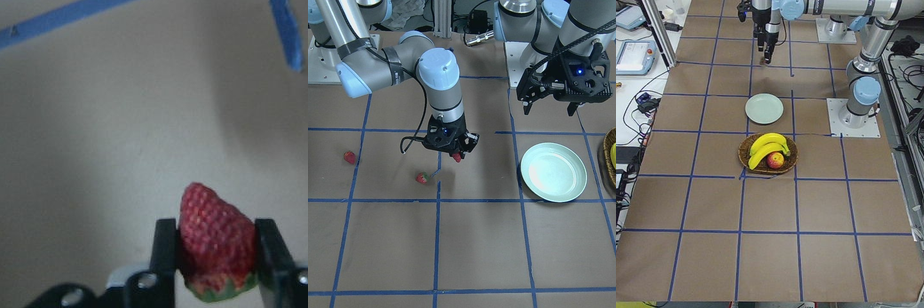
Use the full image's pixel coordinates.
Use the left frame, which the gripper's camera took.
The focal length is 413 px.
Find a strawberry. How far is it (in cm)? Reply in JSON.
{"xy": [216, 238], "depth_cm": 14.1}
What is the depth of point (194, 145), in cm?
21.3
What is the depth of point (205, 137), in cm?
21.1
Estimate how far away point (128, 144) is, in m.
0.22
